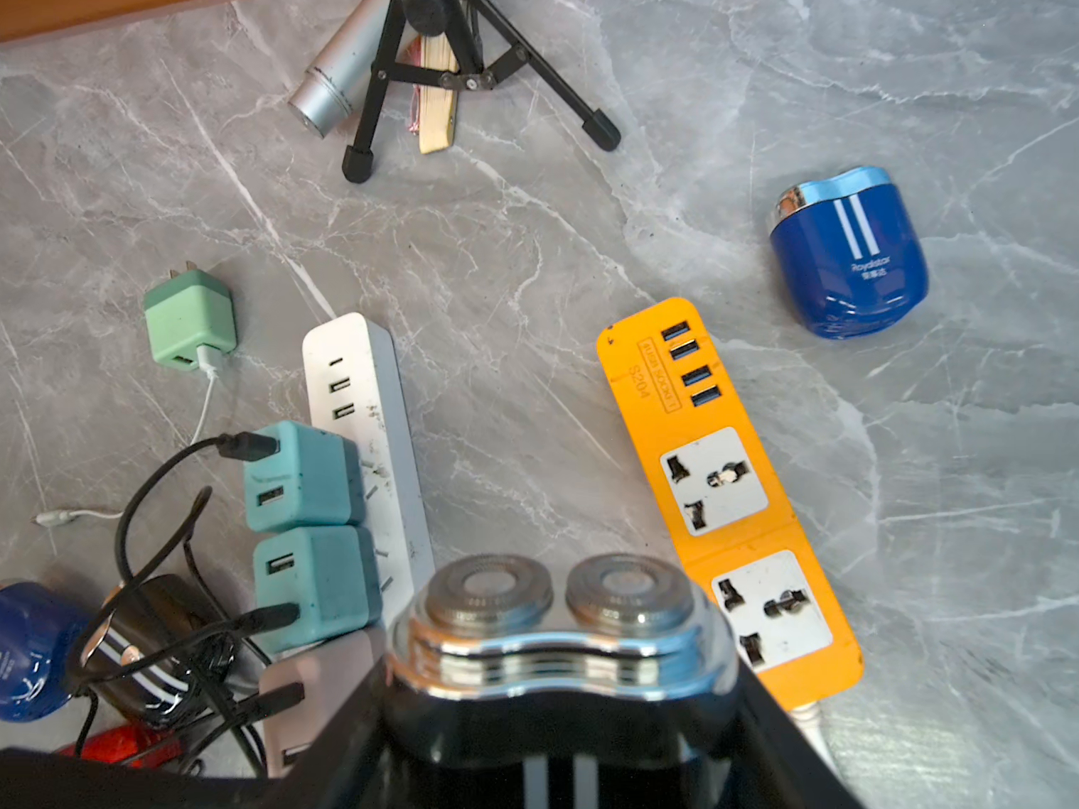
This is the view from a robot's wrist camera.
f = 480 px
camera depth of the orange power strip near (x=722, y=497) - 19.6 centimeters
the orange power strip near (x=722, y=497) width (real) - 4.8 centimeters
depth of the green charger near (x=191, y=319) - 28.4 centimeters
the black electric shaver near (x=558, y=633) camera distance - 6.5 centimeters
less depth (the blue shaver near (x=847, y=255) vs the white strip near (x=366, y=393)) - The blue shaver
